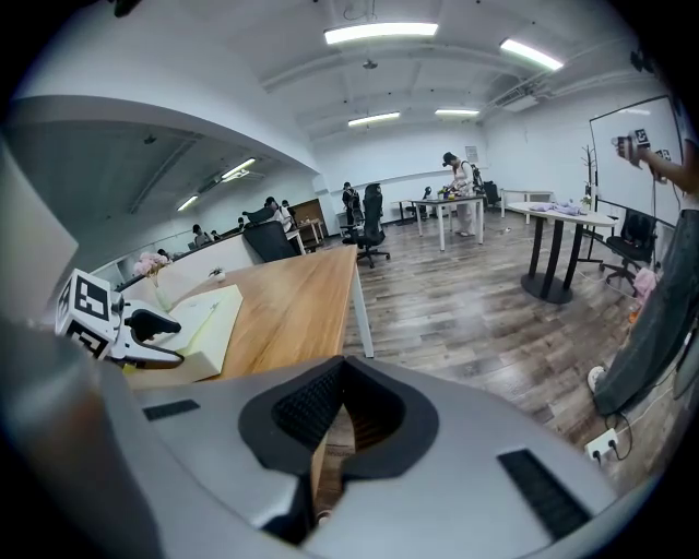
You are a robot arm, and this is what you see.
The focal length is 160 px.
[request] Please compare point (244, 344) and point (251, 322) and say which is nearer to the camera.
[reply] Point (244, 344).
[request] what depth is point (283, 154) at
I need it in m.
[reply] 2.4 metres.
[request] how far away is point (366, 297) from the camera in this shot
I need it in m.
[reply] 1.7 metres.
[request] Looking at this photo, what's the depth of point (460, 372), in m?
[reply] 0.7 metres.
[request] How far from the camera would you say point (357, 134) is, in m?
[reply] 4.0 metres.
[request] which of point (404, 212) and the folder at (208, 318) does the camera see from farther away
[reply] Point (404, 212).
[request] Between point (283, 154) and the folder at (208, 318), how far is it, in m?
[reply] 3.2 metres.
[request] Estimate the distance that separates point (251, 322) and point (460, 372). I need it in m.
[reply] 1.0 metres.
